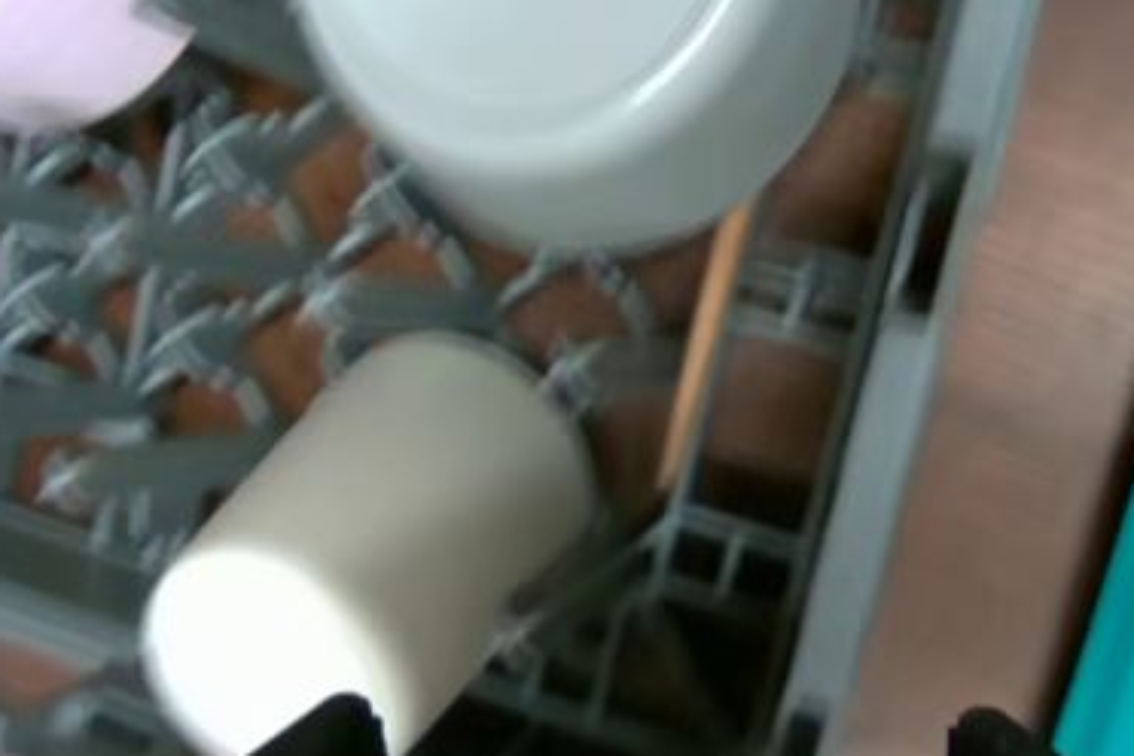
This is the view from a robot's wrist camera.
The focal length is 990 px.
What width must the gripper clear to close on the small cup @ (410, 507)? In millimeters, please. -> 65 mm
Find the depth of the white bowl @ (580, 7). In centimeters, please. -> 17.3 cm
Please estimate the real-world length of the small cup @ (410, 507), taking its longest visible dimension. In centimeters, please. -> 10.9 cm
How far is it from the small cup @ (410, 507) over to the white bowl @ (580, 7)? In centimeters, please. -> 10.5 cm
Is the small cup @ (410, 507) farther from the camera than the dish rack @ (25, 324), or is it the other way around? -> The dish rack
